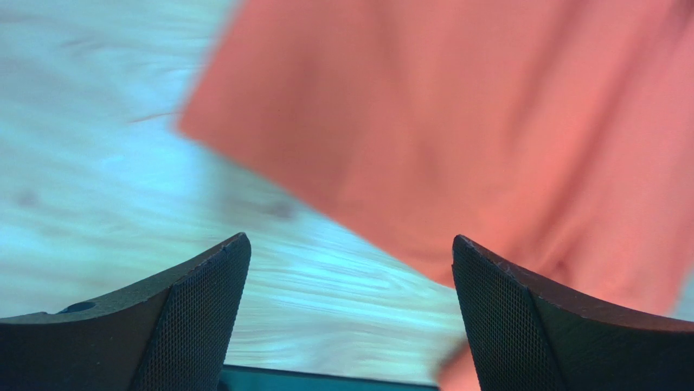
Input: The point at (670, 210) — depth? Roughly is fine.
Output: 0.31 metres.
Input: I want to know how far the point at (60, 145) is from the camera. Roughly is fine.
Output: 0.18 metres.
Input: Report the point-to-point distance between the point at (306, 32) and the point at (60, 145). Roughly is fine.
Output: 0.14 metres.
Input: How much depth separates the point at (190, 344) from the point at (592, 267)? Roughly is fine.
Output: 0.21 metres.
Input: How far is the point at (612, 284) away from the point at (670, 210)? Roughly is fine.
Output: 0.08 metres.
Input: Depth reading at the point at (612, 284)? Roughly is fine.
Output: 0.32 metres.
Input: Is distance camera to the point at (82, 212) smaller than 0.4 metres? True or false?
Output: True.
